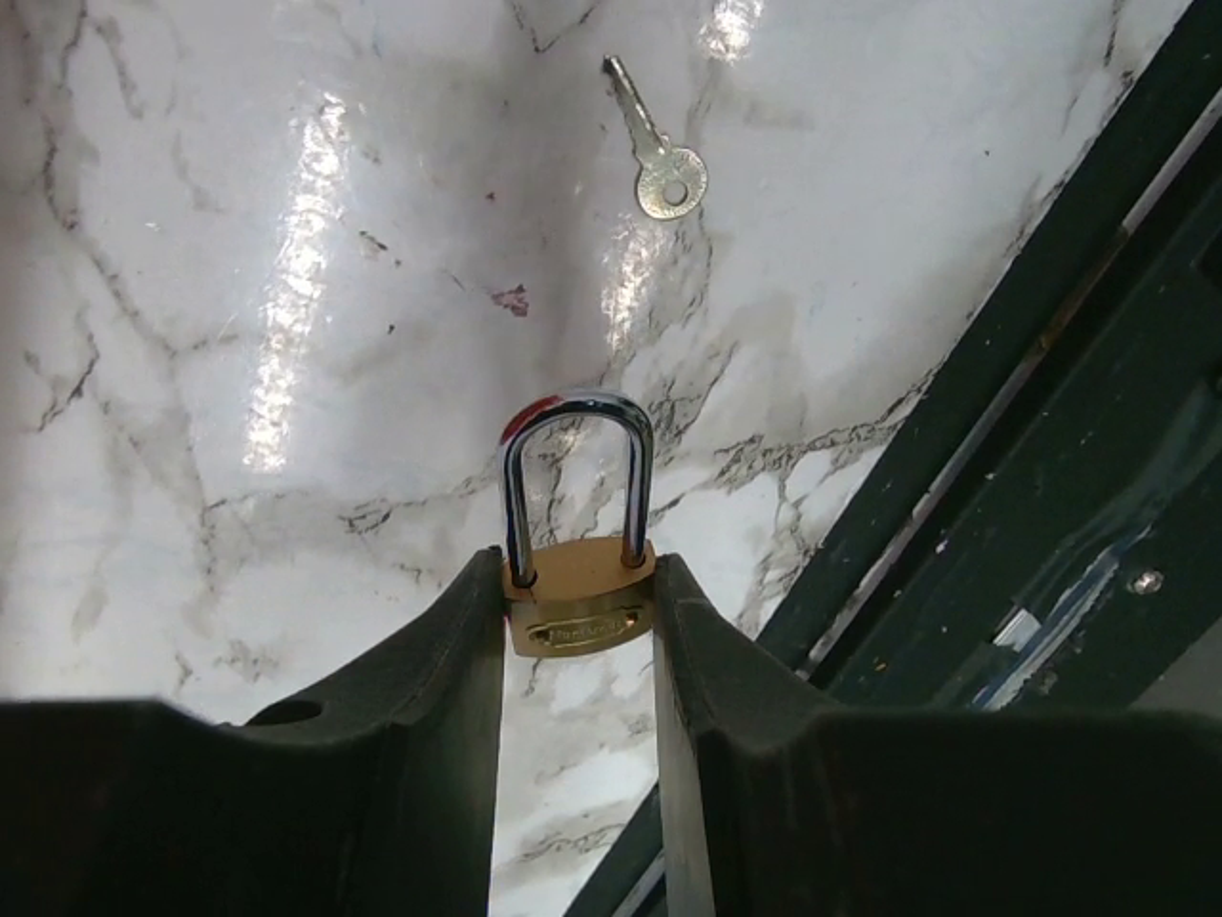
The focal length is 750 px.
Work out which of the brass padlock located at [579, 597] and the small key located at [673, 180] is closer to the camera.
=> the brass padlock
